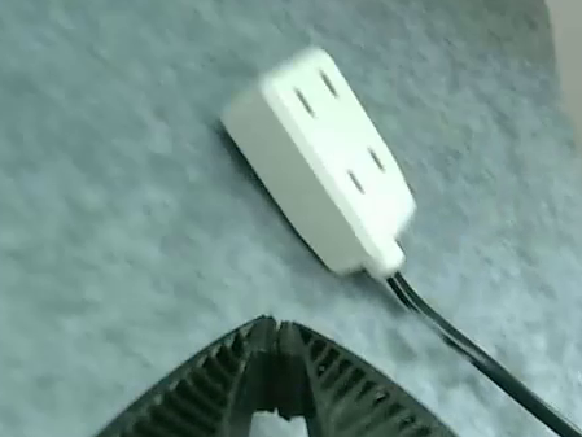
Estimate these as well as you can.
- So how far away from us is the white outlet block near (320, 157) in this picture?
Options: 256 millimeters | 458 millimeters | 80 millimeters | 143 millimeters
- 143 millimeters
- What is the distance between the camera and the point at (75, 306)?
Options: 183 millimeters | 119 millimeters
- 119 millimeters
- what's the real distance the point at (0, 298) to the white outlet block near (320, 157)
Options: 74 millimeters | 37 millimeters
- 74 millimeters
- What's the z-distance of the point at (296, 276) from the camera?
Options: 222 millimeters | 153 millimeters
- 153 millimeters
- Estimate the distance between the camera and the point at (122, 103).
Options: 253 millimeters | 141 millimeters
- 141 millimeters
